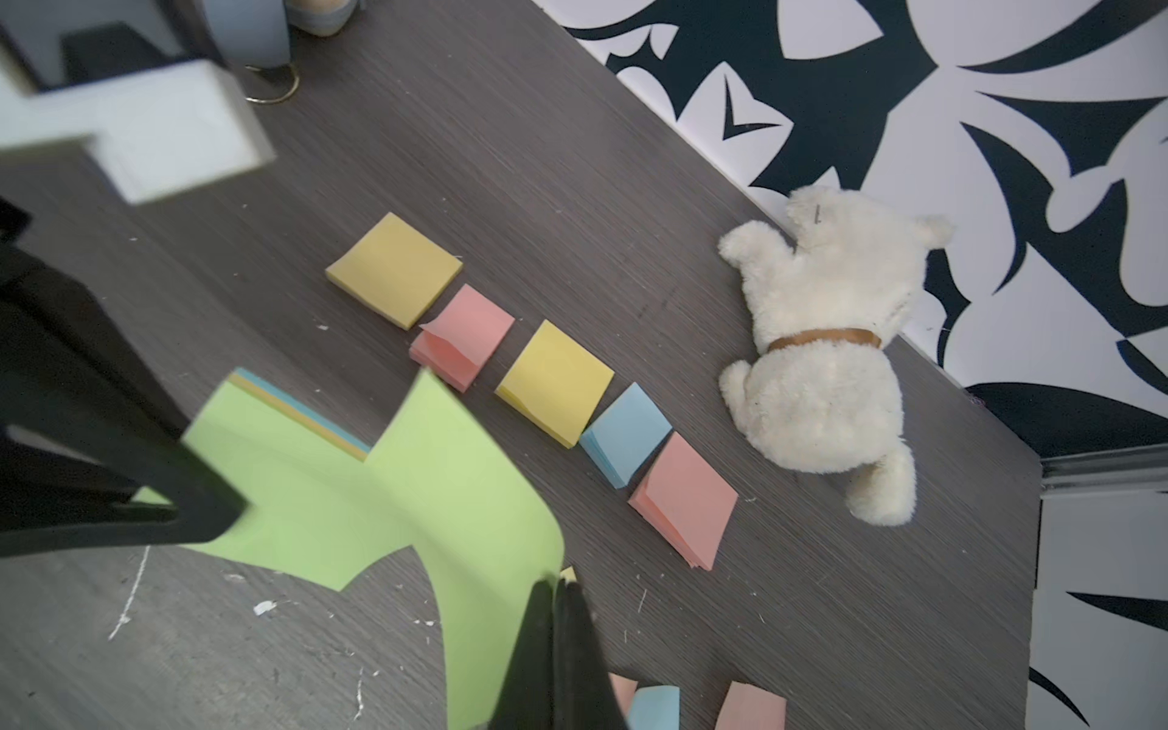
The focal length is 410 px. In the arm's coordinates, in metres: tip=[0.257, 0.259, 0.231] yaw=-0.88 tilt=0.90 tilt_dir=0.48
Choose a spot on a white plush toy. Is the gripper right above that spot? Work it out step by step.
White plush toy: at (813, 404)
Where the gripper would land: (485, 572)
Error right in the image ≈ 0.238 m
Error up in the image ≈ 0.114 m
Image right, in the arm's axes = (cos(yaw), sin(yaw)) = (cos(-0.88), sin(-0.88)) = (0.637, -0.771)
Image up, in the arm's axes = (-sin(yaw), cos(yaw)) = (0.771, 0.637)
Move = error right × image right + error up × image up = 0.238 × (0.637, -0.771) + 0.114 × (0.771, 0.637) = (0.239, -0.111) m
Goal = tip + move = (0.257, 0.259) + (0.239, -0.111) = (0.496, 0.148) m
Length of the move = √(0.239² + (-0.111)²) = 0.264 m
Lined up (within 0.02 m)? 0.264 ≥ 0.02, so no
